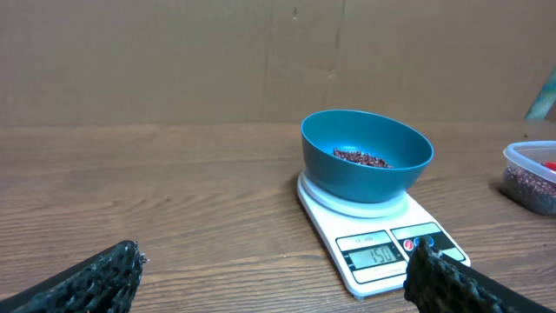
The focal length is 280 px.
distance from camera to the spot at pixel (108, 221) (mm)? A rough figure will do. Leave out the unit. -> 332
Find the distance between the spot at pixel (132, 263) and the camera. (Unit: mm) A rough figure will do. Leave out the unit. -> 91
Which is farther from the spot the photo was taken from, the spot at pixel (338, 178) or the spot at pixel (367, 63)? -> spot at pixel (367, 63)
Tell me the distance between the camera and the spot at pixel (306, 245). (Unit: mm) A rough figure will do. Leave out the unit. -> 329
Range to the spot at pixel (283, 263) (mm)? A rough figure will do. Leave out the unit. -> 305
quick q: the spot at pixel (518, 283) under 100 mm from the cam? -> No
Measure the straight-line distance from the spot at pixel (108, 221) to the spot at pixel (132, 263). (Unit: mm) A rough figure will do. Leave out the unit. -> 290
